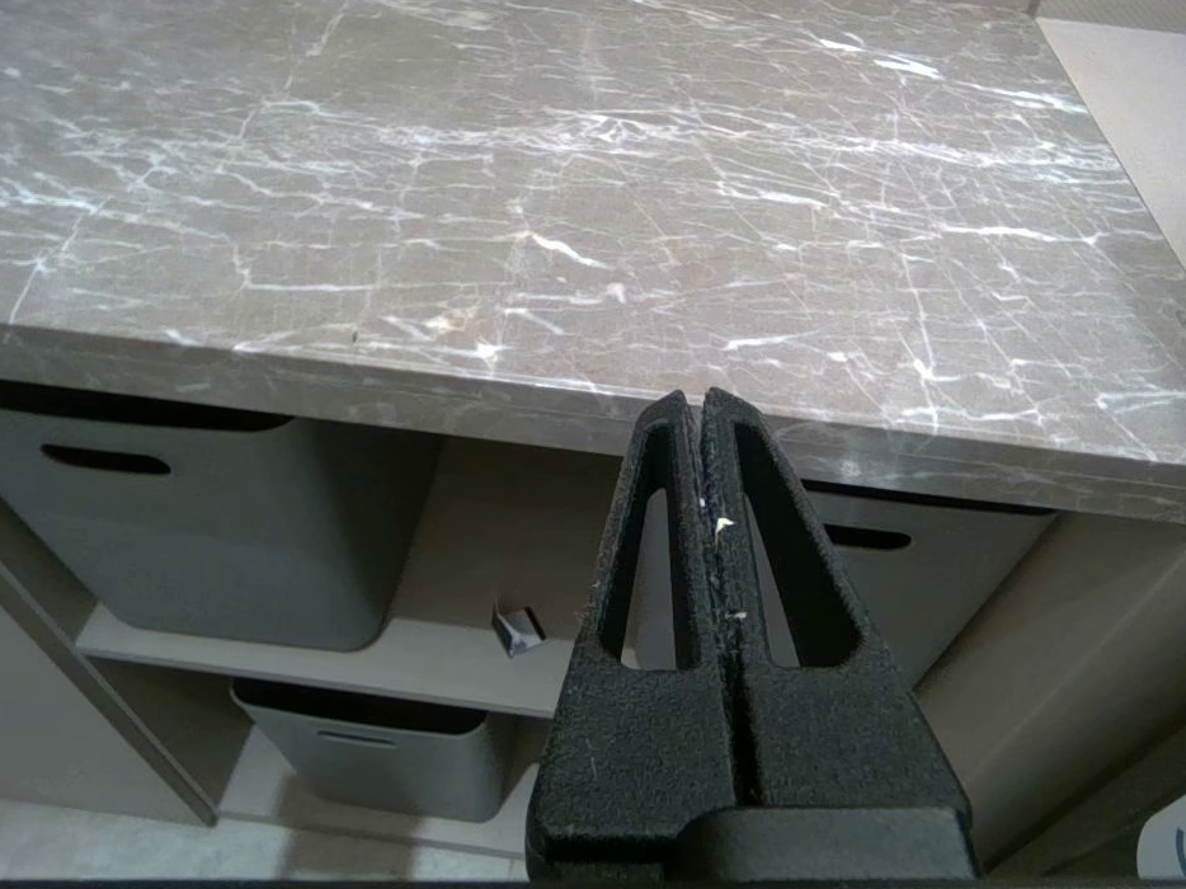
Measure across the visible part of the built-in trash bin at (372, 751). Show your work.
Actual size ≈ 24.8 cm
Edge pixels: (269, 738), (507, 770)
Apparent size = √((507 − 269)² + (770 − 738)²) = 240 px
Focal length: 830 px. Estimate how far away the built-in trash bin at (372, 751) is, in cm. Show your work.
Depth = focal length × actual size / apparent size = 830 × 24.8 / 240 = 85.8 cm
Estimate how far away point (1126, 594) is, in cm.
41.8
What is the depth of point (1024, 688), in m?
0.516
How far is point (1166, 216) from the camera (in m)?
0.456
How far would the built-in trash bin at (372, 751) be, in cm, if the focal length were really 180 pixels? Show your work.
Depth = focal length × actual size / apparent size = 180 × 24.8 / 240 = 18.6 cm
